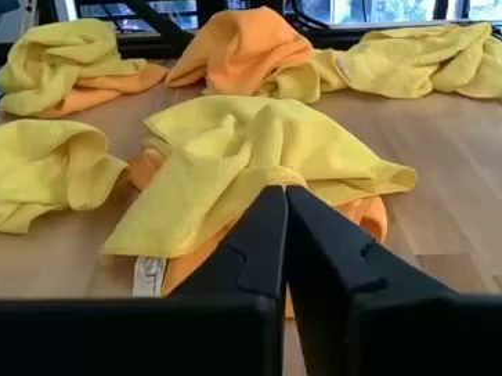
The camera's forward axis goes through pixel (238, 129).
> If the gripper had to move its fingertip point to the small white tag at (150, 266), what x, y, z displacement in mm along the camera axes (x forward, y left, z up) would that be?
(196, 76, -75)
